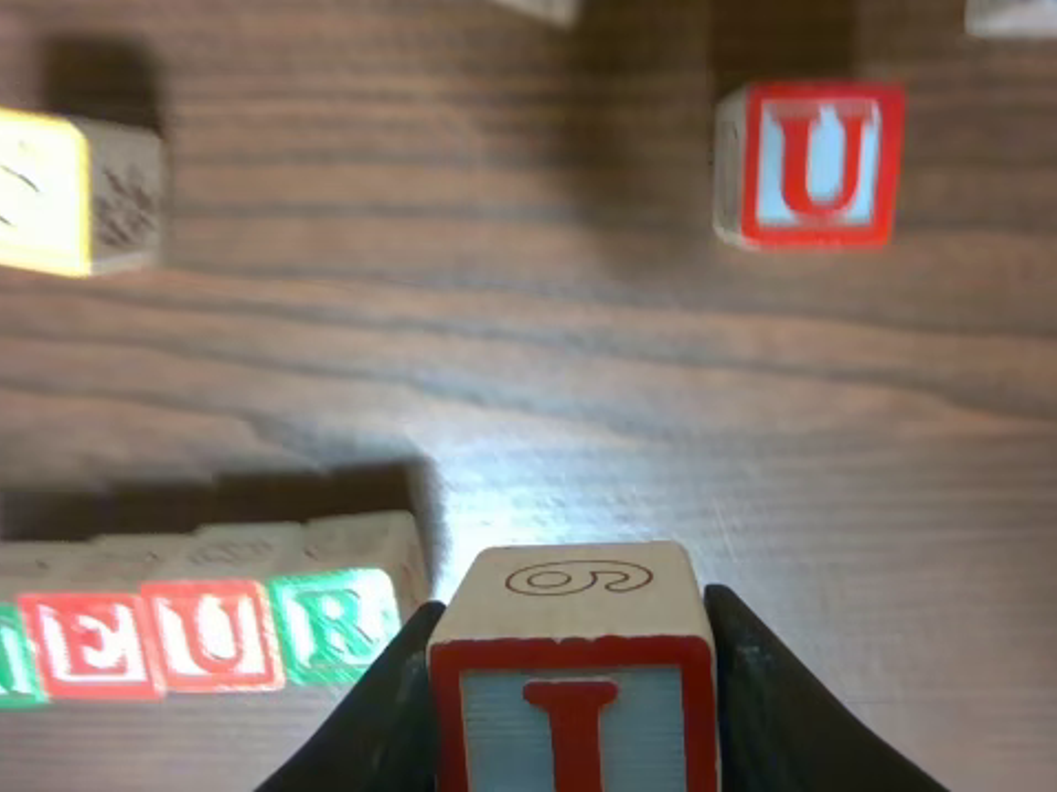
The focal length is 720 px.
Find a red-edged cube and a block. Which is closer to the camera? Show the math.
Red-edged cube: at (808, 133), depth ≈ 13.6 cm
Block: at (572, 658), depth ≈ 7.2 cm
Compare the depths: 7.2 < 13.6
Closer to the camera: block
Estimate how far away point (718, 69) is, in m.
0.16
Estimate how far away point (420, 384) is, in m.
0.18
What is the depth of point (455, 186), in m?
0.17
